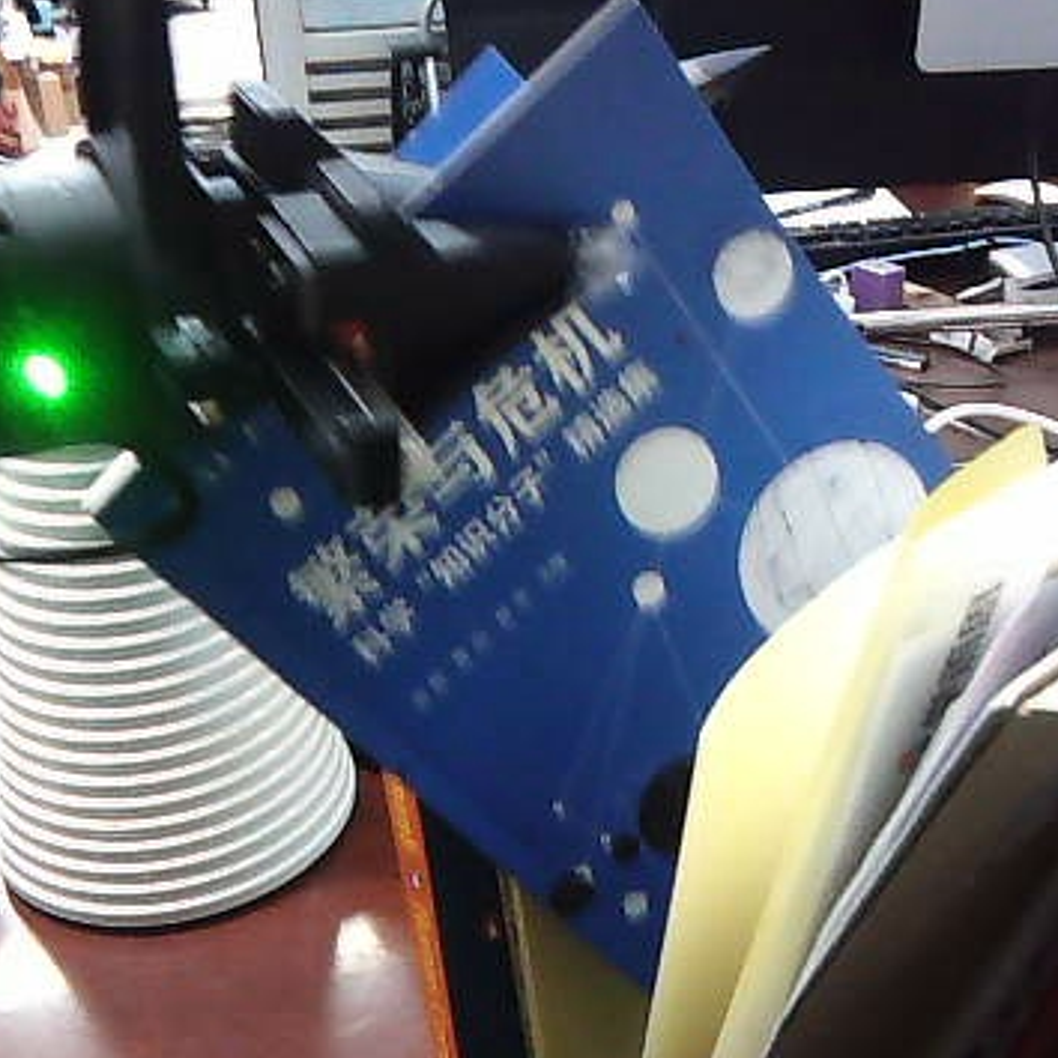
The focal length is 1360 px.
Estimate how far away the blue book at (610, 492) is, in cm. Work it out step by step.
Actual span: about 16.1 cm
Endpoints: (383, 764), (803, 262)
Apparent span = sqrt((803 - 383)^2 + (764 - 262)^2) = 655 px
Depth = focal length * actual span / apparent span = 1360 * 16.1 / 655 = 33.4 cm
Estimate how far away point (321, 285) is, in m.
0.257
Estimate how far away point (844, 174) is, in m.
1.023
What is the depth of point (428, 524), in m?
0.318
